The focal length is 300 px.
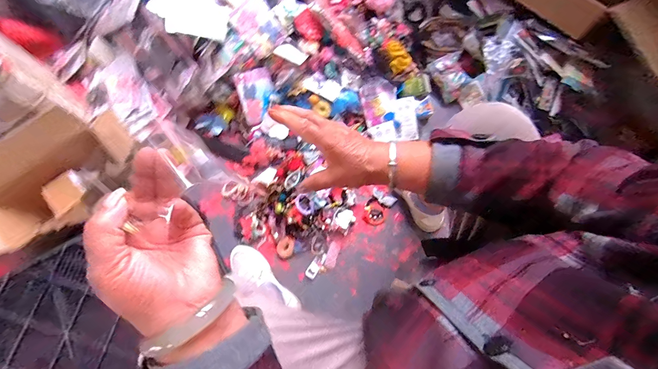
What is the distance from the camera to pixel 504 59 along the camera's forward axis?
80.9cm

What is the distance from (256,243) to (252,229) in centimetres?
5.5

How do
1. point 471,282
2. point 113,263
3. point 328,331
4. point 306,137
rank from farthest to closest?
point 328,331 > point 306,137 > point 471,282 > point 113,263

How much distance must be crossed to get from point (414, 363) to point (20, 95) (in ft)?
3.326

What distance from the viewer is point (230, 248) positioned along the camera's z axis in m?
0.852

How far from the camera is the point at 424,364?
243mm

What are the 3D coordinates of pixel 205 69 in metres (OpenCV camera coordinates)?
(-0.342, -0.319, 0.845)

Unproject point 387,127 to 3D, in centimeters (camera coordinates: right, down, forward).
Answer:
(17.2, -16.6, 89.3)

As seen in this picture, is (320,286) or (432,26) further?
(432,26)

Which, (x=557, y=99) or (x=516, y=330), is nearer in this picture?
(x=516, y=330)

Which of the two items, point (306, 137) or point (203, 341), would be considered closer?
point (203, 341)

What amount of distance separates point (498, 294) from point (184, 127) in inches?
36.34

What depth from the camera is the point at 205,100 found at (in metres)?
0.888

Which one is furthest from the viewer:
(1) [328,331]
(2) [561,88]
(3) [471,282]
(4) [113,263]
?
(2) [561,88]

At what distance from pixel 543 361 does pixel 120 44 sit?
1199 mm

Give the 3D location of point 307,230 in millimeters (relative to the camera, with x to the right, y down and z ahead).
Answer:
(-59, 123, 819)

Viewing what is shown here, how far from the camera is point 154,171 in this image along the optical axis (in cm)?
23.4

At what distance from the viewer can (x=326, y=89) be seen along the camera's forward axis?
0.892m

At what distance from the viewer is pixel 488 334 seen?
222 mm

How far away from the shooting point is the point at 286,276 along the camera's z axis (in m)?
0.848

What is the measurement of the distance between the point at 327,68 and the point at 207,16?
1.133 feet

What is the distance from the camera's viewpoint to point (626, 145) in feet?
2.900

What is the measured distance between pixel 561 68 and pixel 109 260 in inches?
39.73
